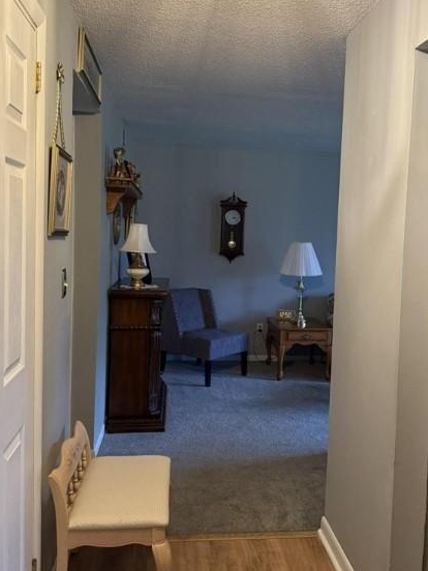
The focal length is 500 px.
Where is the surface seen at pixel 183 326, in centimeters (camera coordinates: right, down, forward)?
(-30, 41, 509)

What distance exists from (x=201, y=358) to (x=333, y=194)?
256cm

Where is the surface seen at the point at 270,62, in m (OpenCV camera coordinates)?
(0.31, -1.23, 2.70)

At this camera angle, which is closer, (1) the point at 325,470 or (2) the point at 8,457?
(2) the point at 8,457

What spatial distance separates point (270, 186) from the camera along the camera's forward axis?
18.9ft

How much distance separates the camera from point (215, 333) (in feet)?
16.5

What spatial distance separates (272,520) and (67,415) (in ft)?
3.89

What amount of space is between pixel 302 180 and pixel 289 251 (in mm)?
1070

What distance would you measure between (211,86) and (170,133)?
1823mm

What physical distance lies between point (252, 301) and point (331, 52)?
3.63m

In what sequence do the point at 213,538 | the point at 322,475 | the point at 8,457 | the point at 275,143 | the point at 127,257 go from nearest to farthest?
the point at 8,457 < the point at 213,538 < the point at 322,475 < the point at 127,257 < the point at 275,143

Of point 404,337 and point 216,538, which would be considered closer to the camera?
point 404,337

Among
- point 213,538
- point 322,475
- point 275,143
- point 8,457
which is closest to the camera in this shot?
point 8,457

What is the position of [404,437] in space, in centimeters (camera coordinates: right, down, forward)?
(67, 53, 174)

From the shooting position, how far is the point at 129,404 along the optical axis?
374cm

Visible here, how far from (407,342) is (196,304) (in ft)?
12.4

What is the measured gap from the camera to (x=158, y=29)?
2.34 m

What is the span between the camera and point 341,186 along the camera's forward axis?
7.61ft

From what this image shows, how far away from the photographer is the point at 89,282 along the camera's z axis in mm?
3152

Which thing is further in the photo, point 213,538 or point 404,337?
point 213,538

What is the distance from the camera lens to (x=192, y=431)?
3.76m

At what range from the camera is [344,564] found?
2.17 m

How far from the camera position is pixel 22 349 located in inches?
62.8
